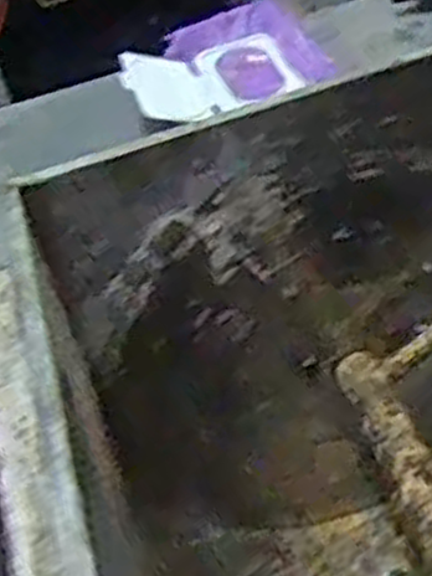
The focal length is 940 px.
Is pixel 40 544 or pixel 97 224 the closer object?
pixel 40 544

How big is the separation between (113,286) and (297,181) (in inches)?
5.16

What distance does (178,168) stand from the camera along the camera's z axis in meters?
0.558

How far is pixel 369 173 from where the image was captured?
1.986 ft

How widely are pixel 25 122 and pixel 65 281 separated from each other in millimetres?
163

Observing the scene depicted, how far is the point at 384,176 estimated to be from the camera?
611 mm

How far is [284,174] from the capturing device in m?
0.585

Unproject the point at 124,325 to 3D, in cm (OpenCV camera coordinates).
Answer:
(-5.8, 2.2, 62.3)

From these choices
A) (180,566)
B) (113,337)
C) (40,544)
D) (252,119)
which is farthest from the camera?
(180,566)

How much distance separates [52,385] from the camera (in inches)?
16.84

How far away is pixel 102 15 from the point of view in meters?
1.157

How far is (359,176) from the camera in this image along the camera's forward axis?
606mm

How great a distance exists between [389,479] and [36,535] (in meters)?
0.273

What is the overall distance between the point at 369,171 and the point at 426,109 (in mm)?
55

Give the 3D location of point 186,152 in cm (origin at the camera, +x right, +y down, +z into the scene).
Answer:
(-1.7, -8.0, 55.3)

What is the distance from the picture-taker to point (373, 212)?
626mm

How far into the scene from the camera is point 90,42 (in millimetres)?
1185

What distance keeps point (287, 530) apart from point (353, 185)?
332 millimetres

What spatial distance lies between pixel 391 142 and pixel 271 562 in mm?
375

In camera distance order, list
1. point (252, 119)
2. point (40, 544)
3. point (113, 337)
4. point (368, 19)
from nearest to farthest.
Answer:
point (40, 544) < point (252, 119) < point (113, 337) < point (368, 19)

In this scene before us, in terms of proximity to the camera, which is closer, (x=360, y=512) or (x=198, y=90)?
(x=198, y=90)

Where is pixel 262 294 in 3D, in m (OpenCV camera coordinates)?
(0.031, 0.004, 0.644)

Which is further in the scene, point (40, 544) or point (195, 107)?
point (195, 107)
